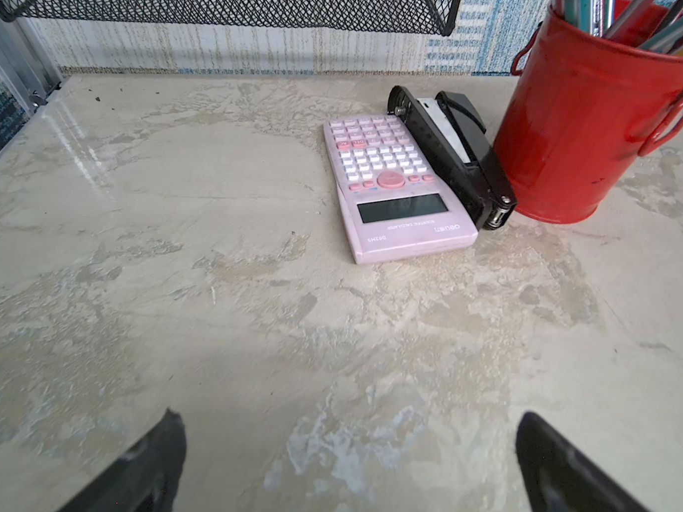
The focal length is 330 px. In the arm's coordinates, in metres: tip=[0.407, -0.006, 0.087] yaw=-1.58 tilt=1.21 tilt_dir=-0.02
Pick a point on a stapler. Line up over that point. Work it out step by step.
Stapler: pixel (460, 154)
Spot straight below the gripper: (339, 479)
Error right in the image: about 0.089 m
Error up in the image: about 0.188 m
Image right, in the arm's axes = (cos(yaw), sin(yaw)) = (cos(-1.58), sin(-1.58)) = (-0.009, -1.000)
Image up, in the arm's axes = (-sin(yaw), cos(yaw)) = (1.000, -0.009)
Move = error right * image right + error up * image up = 0.089 * (-0.009, -1.000) + 0.188 * (1.000, -0.009) = (0.187, -0.091) m
Goal = tip + move = (0.407, -0.006) + (0.187, -0.091) = (0.594, -0.097) m
Distance to move = sqrt(0.187^2 + (-0.091)^2) = 0.208 m
Lined up to begin with (within 0.02 m)? 0.208 >= 0.02, so no
